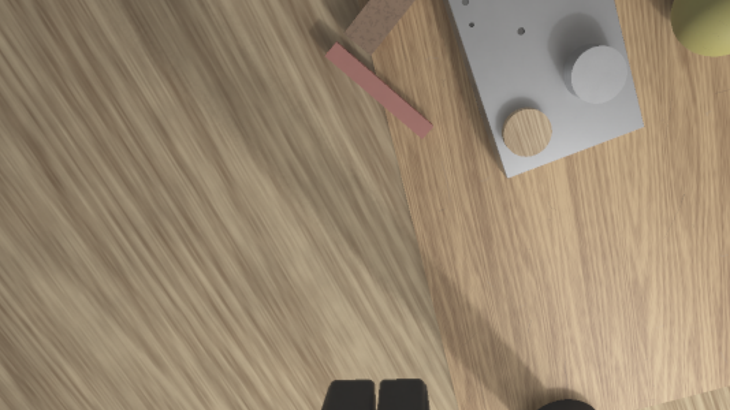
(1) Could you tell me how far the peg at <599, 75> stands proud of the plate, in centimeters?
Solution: 1.8
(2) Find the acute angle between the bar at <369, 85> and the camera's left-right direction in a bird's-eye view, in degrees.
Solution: 40
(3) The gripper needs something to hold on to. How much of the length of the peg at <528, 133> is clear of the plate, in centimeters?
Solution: 0.7
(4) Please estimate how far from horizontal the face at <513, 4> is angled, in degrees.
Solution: 0
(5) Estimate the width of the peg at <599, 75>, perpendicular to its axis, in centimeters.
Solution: 4.5
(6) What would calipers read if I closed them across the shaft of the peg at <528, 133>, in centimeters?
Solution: 4.0
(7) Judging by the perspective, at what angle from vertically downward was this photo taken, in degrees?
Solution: 21
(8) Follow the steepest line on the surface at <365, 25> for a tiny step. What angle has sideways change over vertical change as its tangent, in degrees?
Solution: 90
